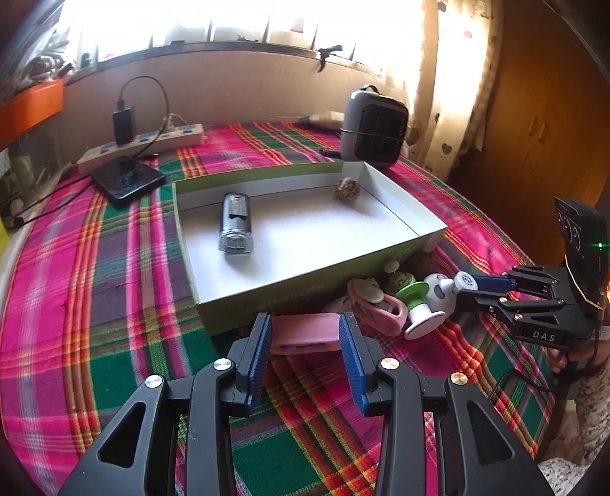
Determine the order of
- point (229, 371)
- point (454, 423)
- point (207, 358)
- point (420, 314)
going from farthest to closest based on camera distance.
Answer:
point (420, 314), point (207, 358), point (229, 371), point (454, 423)

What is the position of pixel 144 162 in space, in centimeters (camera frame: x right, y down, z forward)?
(-25.6, -15.4, 28.8)

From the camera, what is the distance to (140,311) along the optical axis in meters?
0.132

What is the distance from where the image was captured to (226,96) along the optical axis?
44.4 cm

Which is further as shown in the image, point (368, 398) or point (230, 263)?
point (230, 263)

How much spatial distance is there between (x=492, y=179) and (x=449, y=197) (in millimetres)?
709

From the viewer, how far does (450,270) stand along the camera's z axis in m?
0.220

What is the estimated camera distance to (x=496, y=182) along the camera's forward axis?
0.734 meters

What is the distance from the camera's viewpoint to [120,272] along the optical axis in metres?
0.149

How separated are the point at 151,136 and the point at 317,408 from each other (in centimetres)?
46.2

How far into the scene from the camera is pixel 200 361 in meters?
0.120

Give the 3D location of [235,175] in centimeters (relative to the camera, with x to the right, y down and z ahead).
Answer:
(-7.0, -8.4, 21.8)

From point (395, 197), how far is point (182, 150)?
0.342m

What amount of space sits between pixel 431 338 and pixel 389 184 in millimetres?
189

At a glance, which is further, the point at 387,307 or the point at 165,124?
the point at 165,124

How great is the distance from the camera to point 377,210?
0.272 metres

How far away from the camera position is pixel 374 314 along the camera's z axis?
0.147 meters

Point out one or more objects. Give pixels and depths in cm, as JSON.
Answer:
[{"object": "grey torch", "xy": [234, 223], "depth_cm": 17.7}, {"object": "green-and-white box", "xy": [404, 206], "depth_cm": 25.8}, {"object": "bottle", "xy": [466, 282], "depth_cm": 18.3}, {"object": "dark phone", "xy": [127, 177], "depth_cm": 23.4}, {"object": "walnut", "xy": [347, 189], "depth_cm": 25.4}, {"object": "pink case", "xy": [305, 337], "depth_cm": 12.2}]
